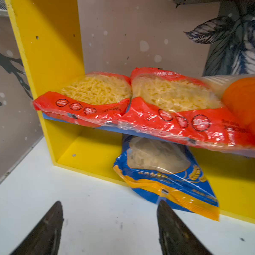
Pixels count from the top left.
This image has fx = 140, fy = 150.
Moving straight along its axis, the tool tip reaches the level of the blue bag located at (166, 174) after 13cm.
